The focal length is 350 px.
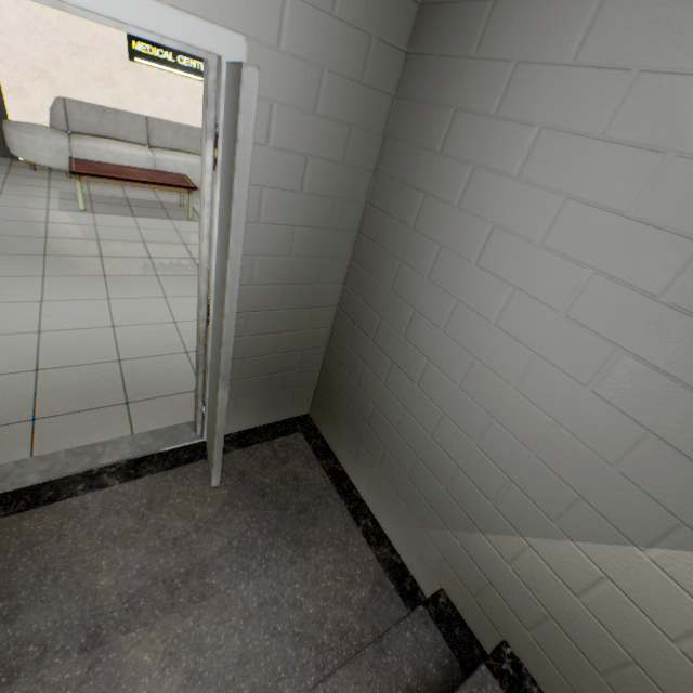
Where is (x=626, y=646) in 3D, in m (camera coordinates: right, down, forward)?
(0.92, 0.99, 1.14)

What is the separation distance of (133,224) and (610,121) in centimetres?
565

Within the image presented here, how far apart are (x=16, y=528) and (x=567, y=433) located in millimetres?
2504

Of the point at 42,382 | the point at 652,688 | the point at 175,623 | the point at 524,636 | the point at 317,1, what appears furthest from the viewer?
the point at 42,382

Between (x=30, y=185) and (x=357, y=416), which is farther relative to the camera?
(x=30, y=185)

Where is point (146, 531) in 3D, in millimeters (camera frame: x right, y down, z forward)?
(-1056, 976, 1831)

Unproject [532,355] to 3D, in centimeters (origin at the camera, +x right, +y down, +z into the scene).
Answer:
(69, 3, 128)

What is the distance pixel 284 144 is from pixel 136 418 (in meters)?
2.00

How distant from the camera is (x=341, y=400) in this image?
239 cm

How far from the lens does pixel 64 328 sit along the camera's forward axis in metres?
2.91

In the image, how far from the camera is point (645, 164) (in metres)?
0.96

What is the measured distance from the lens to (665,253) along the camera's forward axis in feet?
3.12

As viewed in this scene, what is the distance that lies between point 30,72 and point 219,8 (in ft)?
23.4

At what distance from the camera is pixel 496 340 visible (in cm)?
139

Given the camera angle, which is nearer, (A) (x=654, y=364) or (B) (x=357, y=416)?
(A) (x=654, y=364)

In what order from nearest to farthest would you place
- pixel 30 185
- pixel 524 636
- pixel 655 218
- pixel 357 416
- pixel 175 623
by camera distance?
pixel 655 218 < pixel 524 636 < pixel 175 623 < pixel 357 416 < pixel 30 185

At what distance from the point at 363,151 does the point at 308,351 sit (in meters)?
1.26

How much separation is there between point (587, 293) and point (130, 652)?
7.34ft

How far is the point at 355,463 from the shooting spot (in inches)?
92.1

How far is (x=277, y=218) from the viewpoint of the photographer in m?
1.72

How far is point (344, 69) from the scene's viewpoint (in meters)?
1.49

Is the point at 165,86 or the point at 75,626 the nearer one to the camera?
the point at 75,626

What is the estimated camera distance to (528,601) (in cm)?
141
